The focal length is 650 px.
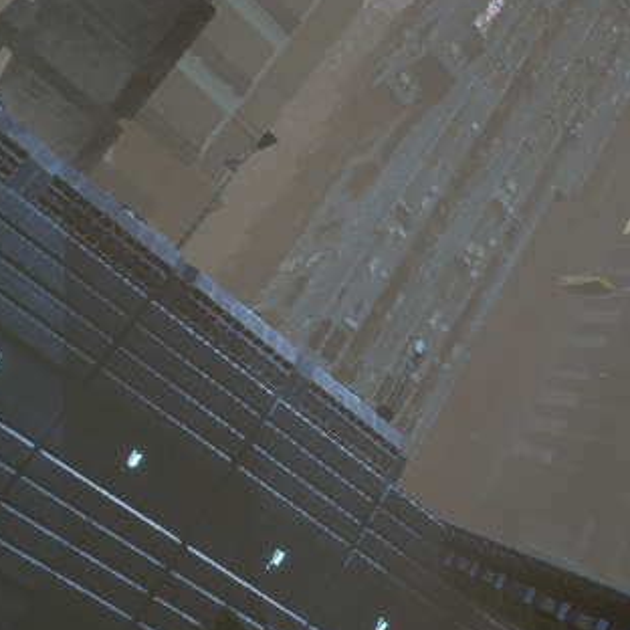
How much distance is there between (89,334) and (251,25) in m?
29.7

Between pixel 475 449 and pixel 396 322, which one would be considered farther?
pixel 475 449

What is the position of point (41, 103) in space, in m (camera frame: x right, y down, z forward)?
(-11.45, -8.79, 25.55)

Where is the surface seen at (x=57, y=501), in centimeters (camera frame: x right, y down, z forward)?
(-826, 593, 1991)

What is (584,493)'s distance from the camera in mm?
53143

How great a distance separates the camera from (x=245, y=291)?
55549 mm

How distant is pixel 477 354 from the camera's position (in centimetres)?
6355

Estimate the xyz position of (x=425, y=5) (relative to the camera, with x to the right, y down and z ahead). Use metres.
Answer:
(9.63, -28.11, 59.25)

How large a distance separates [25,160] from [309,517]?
1615cm

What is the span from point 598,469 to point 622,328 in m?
13.6

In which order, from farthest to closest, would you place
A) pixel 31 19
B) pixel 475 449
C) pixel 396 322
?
1. pixel 475 449
2. pixel 396 322
3. pixel 31 19

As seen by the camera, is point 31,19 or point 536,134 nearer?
point 31,19

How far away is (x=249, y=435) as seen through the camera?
2324cm

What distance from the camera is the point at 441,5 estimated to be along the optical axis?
5446 centimetres

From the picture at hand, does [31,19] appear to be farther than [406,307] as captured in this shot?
No

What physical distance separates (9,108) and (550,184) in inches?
1631

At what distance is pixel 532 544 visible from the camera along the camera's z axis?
52.2 m

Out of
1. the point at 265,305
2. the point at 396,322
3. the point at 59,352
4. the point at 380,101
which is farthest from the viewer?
the point at 380,101

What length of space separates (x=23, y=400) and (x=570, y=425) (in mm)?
50764

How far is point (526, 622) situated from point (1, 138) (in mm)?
24053

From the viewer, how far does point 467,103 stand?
47.3 m

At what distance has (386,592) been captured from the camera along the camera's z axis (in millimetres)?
25862

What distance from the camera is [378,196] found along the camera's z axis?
45922mm
